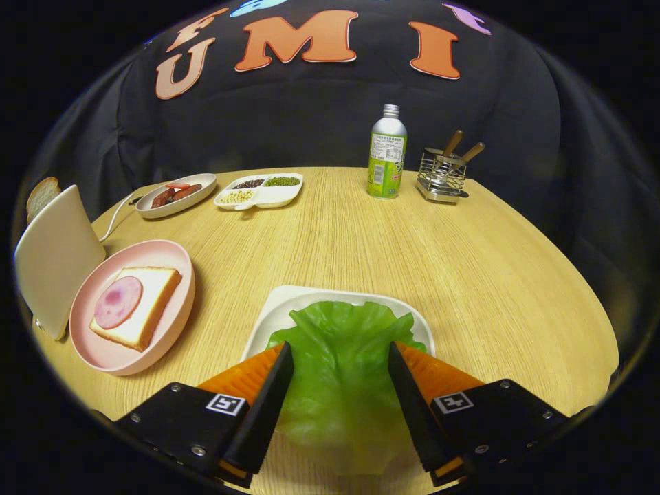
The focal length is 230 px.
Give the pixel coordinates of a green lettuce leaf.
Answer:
[338,386]

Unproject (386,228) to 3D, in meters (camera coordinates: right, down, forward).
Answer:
(0.086, -0.034, 0.336)

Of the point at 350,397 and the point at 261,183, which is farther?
the point at 261,183

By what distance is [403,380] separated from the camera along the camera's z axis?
3.75 inches

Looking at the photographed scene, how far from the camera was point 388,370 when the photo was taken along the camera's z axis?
0.421 ft

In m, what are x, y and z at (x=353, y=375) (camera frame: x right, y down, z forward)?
(0.014, 0.095, 0.124)

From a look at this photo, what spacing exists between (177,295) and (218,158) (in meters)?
0.699

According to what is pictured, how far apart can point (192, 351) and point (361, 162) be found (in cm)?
68.7

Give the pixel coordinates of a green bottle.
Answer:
[387,155]

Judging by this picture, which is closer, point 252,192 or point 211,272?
point 211,272

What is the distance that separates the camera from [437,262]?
26.6 cm

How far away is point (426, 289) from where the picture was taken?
8.95 inches

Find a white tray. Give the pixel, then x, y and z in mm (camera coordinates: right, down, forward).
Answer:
(287, 302), at (-39, 57, 200)

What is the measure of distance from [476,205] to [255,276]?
472mm

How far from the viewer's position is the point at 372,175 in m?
0.403

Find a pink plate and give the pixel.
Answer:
[102, 357]

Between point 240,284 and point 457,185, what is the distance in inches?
16.78

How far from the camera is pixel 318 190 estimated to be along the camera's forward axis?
18.80 inches

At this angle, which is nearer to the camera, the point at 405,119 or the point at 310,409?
the point at 310,409

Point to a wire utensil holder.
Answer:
(441,175)

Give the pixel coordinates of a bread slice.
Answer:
(42, 195)

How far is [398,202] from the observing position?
415 mm

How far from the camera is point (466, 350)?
0.156 m
